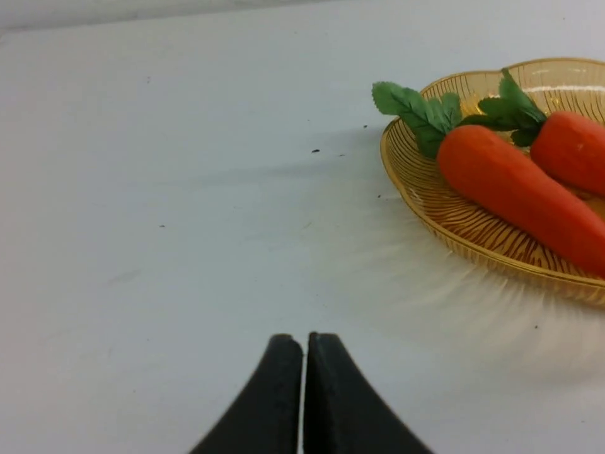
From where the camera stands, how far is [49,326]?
304 millimetres

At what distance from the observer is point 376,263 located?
0.330 metres

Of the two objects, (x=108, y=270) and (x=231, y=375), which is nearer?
(x=231, y=375)

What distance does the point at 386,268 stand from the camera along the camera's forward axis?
32.7cm

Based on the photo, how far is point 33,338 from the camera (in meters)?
0.298

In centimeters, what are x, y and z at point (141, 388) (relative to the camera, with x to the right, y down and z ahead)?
(-7.7, 7.7, 27.0)

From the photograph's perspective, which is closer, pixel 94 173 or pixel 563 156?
pixel 563 156

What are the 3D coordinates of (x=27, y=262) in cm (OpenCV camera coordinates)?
(-16.8, 2.2, 34.7)

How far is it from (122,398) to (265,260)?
0.112 metres

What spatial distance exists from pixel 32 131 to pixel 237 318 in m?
0.294

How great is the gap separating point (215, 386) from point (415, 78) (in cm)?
36.6

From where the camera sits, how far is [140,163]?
1.418ft

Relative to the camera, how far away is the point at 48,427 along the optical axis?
256 mm

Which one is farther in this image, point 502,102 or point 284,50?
point 284,50

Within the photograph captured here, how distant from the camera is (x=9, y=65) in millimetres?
595

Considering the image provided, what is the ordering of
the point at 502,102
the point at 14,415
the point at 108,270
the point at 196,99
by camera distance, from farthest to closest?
1. the point at 196,99
2. the point at 502,102
3. the point at 108,270
4. the point at 14,415

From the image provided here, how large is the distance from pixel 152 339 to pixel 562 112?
11.26 inches

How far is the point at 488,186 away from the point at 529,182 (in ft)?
0.072

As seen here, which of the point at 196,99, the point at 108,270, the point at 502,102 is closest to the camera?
the point at 108,270

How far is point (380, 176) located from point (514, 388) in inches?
7.27

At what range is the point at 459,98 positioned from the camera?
0.412 m

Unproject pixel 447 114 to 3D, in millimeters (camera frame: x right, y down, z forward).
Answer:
(100, -78, 398)

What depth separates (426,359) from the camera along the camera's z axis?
0.275m
